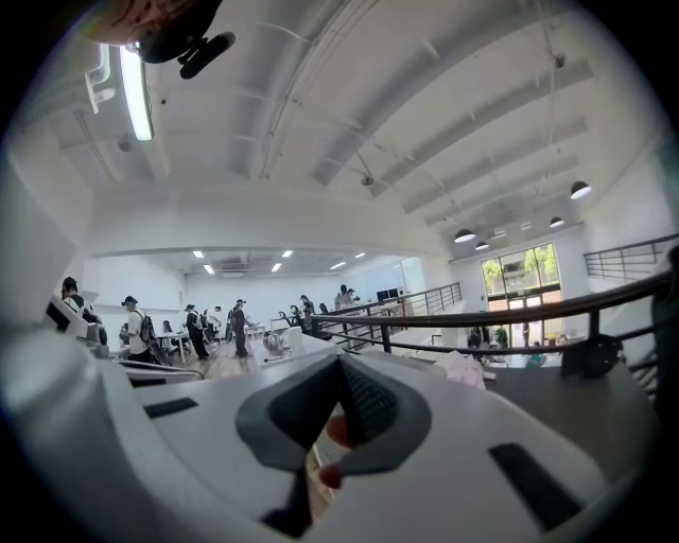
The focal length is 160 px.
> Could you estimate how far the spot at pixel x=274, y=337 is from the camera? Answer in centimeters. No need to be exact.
That's 151 cm.
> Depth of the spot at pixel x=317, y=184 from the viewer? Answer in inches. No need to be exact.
It's about 118 in away.
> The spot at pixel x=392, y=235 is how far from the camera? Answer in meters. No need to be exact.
About 4.19 m.
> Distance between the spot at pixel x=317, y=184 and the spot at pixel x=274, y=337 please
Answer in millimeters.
Straight line: 2925 mm.
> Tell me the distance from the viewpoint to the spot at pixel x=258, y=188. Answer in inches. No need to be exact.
It's about 92 in away.
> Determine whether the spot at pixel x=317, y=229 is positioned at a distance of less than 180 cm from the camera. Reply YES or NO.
NO
